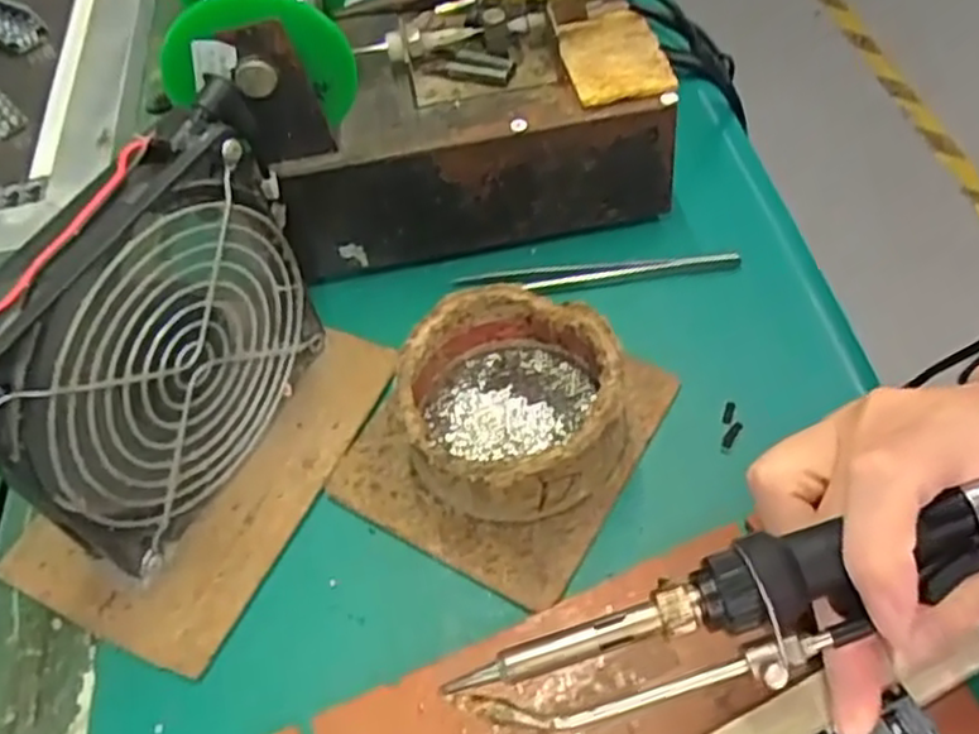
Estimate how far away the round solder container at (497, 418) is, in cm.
32.6
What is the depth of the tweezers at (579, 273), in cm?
38.6
